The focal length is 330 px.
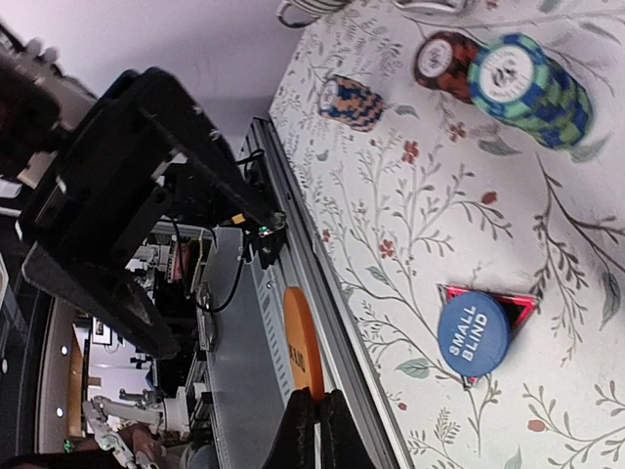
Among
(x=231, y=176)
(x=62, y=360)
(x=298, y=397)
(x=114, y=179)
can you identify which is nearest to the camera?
(x=298, y=397)

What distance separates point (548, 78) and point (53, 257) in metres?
0.216

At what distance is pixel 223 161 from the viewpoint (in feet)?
0.404

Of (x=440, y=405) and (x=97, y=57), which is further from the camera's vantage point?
(x=97, y=57)

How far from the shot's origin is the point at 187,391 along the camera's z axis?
87.3 centimetres

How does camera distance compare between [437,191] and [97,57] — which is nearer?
[437,191]

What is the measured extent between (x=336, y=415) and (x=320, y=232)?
0.904 ft

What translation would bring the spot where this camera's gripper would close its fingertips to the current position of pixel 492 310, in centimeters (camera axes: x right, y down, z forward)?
(9.2, -1.2, 6.1)

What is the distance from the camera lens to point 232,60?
0.525m

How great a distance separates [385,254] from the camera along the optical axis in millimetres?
256

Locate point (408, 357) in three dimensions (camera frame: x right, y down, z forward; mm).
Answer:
(67, 88, 218)

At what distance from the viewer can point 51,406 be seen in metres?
2.854

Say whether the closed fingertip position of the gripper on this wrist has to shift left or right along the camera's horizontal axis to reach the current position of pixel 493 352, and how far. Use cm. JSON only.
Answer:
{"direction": "right", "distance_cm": 9.2}

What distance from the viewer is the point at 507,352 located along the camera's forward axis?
15.4 centimetres

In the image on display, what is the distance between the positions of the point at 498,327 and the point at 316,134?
0.300 meters

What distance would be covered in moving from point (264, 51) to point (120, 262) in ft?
1.600

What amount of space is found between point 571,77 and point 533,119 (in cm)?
3.6

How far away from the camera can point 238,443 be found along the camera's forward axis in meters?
0.503

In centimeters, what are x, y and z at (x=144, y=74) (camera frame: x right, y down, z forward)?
(-7.8, -7.2, 12.7)

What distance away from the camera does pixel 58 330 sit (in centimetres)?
350.4

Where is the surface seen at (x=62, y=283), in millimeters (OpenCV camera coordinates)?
(-104, 21, 110)

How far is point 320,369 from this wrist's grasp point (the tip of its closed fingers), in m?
0.015

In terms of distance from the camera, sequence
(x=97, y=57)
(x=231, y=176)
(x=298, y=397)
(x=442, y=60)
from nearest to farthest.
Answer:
(x=298, y=397) → (x=231, y=176) → (x=442, y=60) → (x=97, y=57)

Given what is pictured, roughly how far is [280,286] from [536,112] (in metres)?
0.352

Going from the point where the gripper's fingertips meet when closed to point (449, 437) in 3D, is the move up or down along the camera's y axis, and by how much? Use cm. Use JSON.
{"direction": "down", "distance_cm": 7.8}

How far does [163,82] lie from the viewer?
12.3 cm
